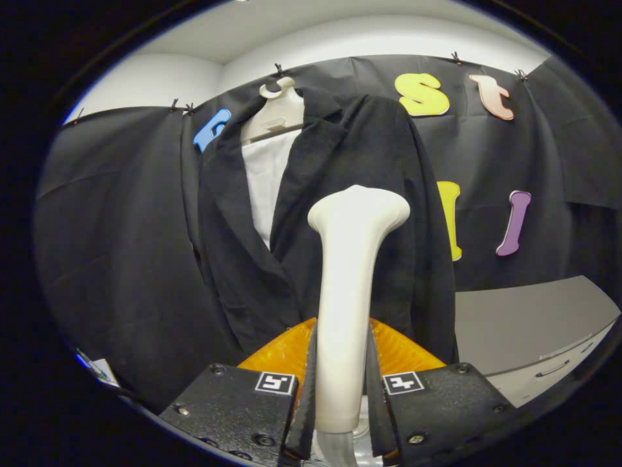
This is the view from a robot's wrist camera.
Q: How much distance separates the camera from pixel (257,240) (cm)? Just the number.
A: 30.8
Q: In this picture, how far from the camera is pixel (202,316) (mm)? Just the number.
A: 898
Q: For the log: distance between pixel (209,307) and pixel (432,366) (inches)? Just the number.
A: 44.9
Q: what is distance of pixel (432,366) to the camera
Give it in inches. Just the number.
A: 2.6
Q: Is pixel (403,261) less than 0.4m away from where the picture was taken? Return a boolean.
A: true
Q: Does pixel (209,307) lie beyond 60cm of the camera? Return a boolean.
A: true
